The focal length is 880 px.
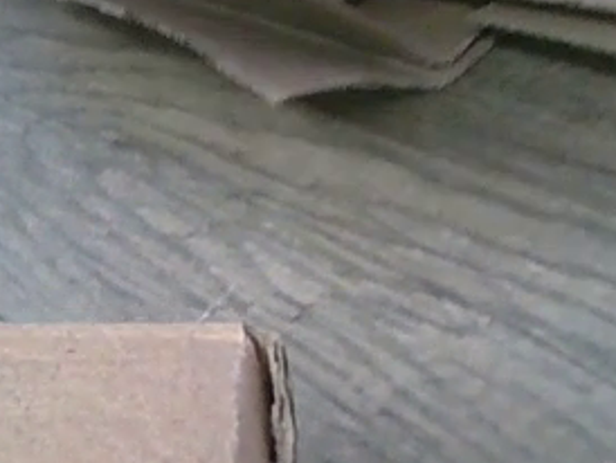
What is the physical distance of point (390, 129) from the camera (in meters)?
0.241

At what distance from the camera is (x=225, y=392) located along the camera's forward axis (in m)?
0.073

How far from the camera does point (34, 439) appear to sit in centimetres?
6.9

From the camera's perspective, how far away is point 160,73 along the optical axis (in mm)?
291

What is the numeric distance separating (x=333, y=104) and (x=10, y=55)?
0.144 meters

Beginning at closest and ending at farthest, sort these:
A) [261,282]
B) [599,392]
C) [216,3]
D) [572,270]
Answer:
[599,392]
[572,270]
[261,282]
[216,3]

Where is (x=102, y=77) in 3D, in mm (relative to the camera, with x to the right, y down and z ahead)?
(-70, -52, 300)

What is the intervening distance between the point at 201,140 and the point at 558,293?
118 mm

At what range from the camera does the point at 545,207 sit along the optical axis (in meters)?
0.207

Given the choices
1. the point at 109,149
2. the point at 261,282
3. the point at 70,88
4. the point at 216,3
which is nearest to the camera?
the point at 261,282

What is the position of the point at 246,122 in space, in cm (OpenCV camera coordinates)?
(-1.8, -3.2, 26.0)

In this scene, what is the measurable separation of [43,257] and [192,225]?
0.144ft

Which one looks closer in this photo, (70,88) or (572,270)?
(572,270)

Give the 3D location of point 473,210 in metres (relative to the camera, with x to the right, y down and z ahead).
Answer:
(0.039, -0.005, 0.212)

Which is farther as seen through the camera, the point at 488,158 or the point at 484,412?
the point at 488,158

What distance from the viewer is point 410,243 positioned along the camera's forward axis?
209 mm

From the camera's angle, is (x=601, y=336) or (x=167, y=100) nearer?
(x=601, y=336)

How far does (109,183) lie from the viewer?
0.842 feet

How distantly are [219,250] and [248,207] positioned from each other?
16mm

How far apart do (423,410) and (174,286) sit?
0.075 m

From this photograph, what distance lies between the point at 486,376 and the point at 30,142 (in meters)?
0.175

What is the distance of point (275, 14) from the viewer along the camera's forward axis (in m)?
0.227

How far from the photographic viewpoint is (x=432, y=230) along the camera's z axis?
210 mm
